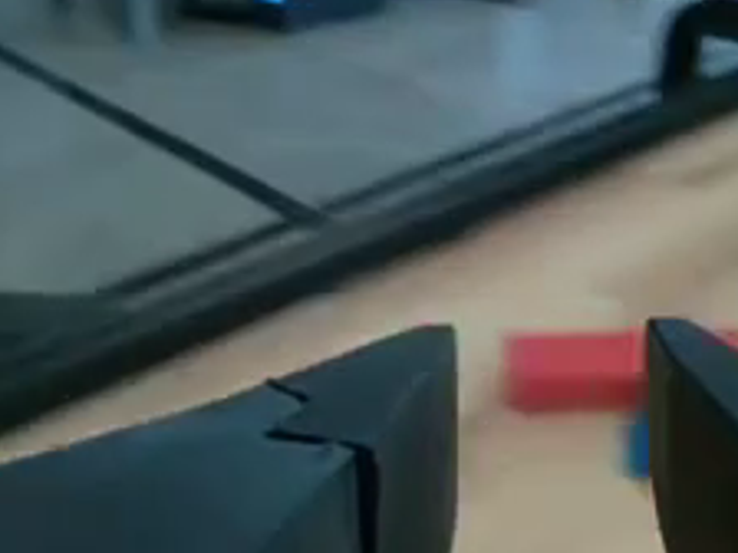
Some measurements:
**Question:** Q: distance between the surface at (x=558, y=376) and the surface at (x=110, y=340)?
A. 0.16 m B. 0.77 m C. 0.08 m D. 0.36 m
**Answer:** A

**Question:** Find the distance between the surface at (x=70, y=192) and the camera.
A. 2.65 m B. 1.26 m C. 0.60 m D. 0.29 m
**Answer:** A

**Question:** Tell which is farther away: the surface at (x=110, y=8) or the surface at (x=242, y=195).
A. the surface at (x=110, y=8) B. the surface at (x=242, y=195)
**Answer:** A

**Question:** If I drew a straight line from the surface at (x=70, y=192) to the surface at (x=163, y=218), how long would it be?
A. 0.19 m B. 0.12 m C. 0.46 m D. 0.29 m
**Answer:** D

**Question:** How much farther from the camera is the surface at (x=558, y=376) than the surface at (x=377, y=452)?
A. 0.20 m B. 0.30 m C. 0.13 m
**Answer:** B

**Question:** Range to the surface at (x=110, y=340)?
A. 0.40 m B. 0.82 m C. 1.66 m
**Answer:** A

